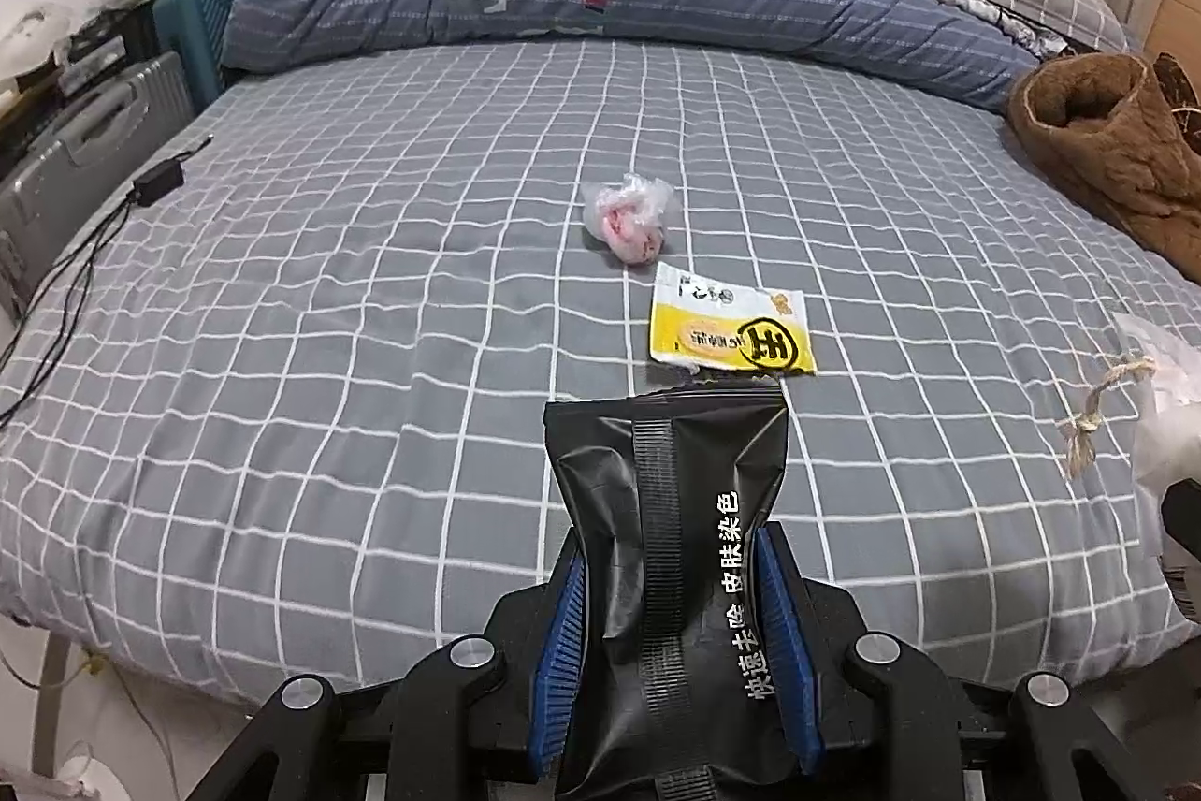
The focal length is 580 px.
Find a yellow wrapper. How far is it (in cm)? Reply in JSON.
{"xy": [734, 338], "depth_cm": 37.0}
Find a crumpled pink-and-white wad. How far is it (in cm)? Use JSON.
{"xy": [627, 225], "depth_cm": 39.1}
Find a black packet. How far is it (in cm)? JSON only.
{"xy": [669, 600], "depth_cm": 10.8}
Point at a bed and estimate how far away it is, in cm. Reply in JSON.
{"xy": [351, 356], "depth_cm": 33.4}
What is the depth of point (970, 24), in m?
0.77
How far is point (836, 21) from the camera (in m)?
0.76
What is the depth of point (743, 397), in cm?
14.1
